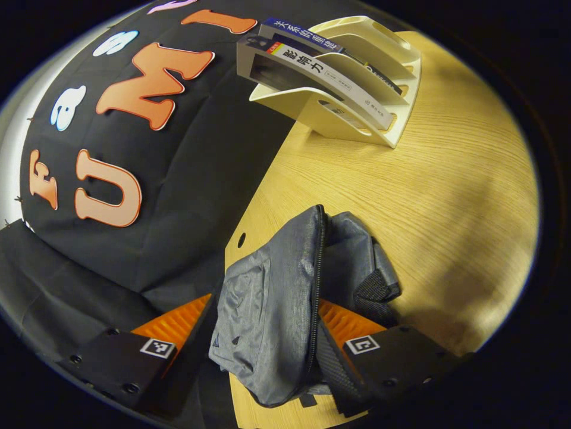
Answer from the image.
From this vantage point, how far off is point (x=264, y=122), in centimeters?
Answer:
Roughly 61 centimeters from the viewpoint.
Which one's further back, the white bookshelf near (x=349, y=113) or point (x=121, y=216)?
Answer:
Point (x=121, y=216).
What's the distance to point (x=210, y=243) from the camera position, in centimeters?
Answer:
Its depth is about 77 centimeters.
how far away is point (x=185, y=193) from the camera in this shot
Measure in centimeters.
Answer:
That's 62 centimeters.
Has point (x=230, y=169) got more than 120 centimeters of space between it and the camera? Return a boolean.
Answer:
False
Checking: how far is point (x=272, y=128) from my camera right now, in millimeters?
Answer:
It's roughly 636 millimeters from the lens.
